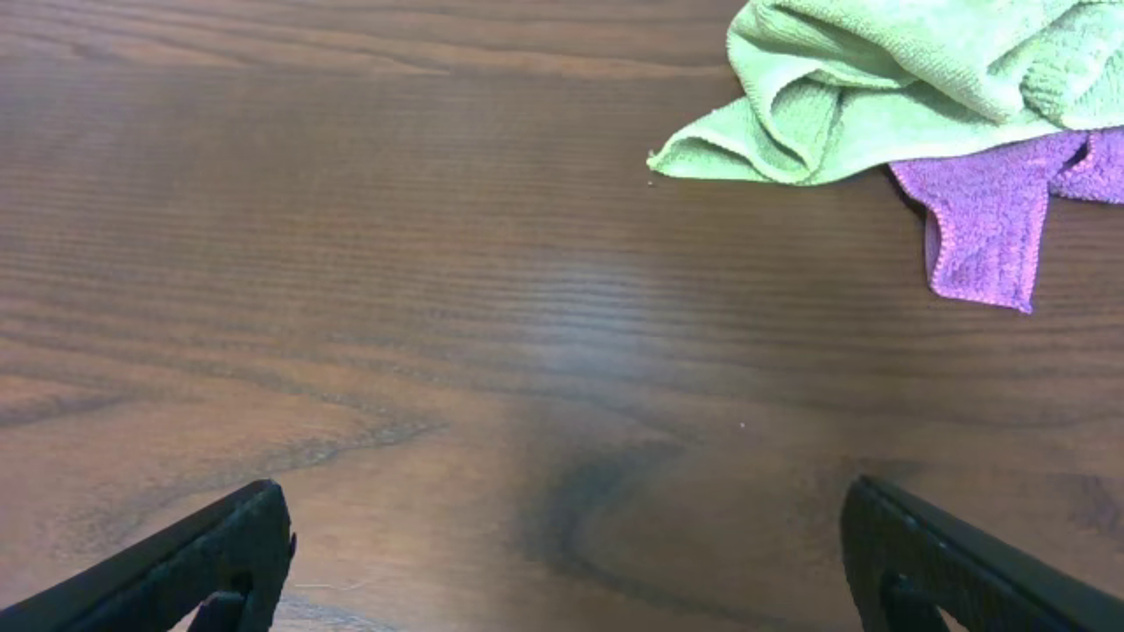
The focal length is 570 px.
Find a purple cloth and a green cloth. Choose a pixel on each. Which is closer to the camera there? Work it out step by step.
Purple cloth: at (984, 218), depth ~ 20.5 cm
Green cloth: at (879, 78), depth ~ 22.6 cm
Depths: 20.5 < 22.6
Closer to the camera: purple cloth
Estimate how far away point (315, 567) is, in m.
0.173
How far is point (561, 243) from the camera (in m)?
0.231
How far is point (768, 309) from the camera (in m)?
0.214
